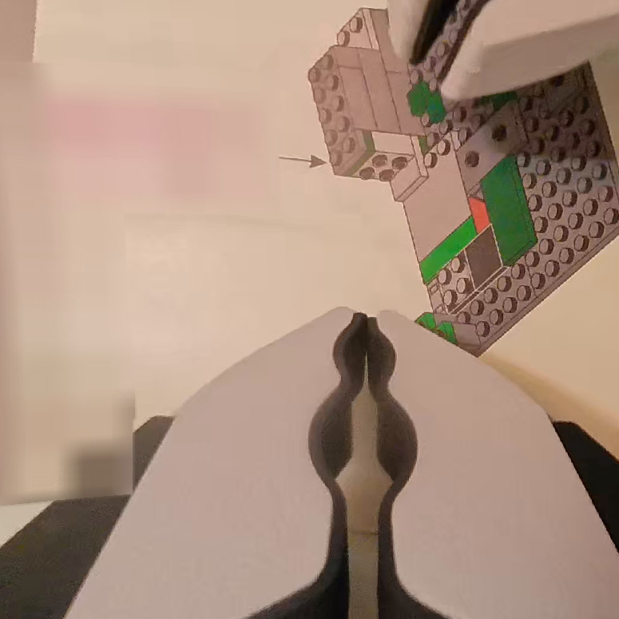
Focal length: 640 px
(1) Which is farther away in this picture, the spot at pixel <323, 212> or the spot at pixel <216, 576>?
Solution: spot at pixel <323, 212>
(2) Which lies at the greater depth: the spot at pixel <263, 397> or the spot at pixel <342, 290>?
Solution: spot at pixel <342, 290>
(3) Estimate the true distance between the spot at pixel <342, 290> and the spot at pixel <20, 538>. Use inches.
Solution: 3.8
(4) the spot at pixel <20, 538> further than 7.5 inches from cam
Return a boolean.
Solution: false
